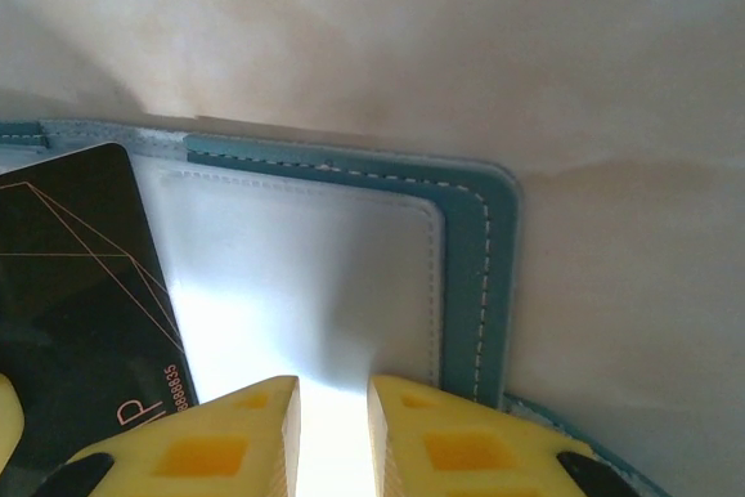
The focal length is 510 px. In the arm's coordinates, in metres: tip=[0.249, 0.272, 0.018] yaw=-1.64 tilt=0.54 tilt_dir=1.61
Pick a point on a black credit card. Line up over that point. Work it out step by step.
Black credit card: at (39, 281)
Where the gripper would land: (346, 385)
Gap right in the image ≈ -0.052 m
Gap up in the image ≈ 0.018 m
Image right, in the arm's axes = (cos(yaw), sin(yaw)) = (cos(-1.64), sin(-1.64)) = (-0.069, -0.998)
Image up, in the arm's axes = (-sin(yaw), cos(yaw)) = (0.998, -0.069)
Move = gap right × image right + gap up × image up = -0.052 × (-0.069, -0.998) + 0.018 × (0.998, -0.069) = (0.022, 0.051) m
Target = tip + move = (0.249, 0.272) + (0.022, 0.051) = (0.271, 0.323) m
Distance to move = √(0.022² + 0.051²) = 0.056 m
Lined up already (within 0.02 m)? 0.056 ≥ 0.02, so no
